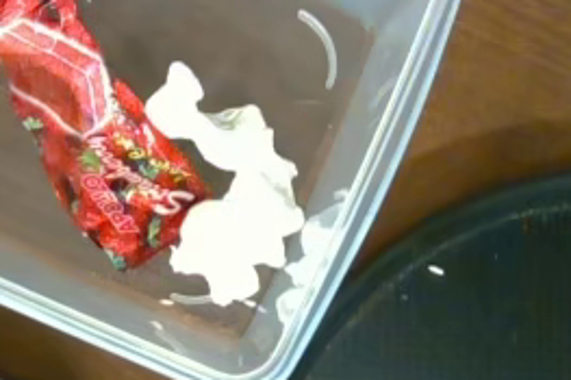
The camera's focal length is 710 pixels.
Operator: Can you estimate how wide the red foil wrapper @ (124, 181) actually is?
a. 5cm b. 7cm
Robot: a
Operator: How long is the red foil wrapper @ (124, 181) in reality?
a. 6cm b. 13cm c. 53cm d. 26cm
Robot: b
